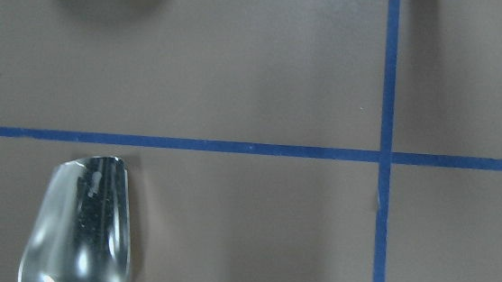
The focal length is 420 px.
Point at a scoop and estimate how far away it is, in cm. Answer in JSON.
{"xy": [75, 264], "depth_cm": 36.4}
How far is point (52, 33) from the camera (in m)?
0.412
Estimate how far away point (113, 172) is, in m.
0.381
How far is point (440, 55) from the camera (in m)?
0.362
